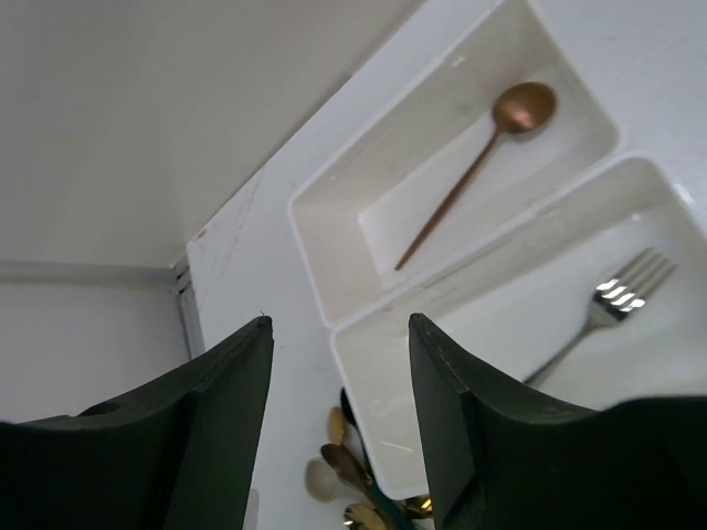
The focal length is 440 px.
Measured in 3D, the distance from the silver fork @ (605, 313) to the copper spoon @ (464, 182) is 162 mm.
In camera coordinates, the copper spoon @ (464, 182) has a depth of 399 mm.
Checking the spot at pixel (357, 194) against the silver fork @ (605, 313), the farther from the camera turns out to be the spot at pixel (357, 194).
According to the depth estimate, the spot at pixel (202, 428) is 80 mm from the camera.
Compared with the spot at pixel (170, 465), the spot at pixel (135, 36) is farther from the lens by 326 mm.
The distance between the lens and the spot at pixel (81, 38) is 379 mm.
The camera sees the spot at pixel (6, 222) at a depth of 567 mm.
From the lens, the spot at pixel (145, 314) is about 837 mm away.
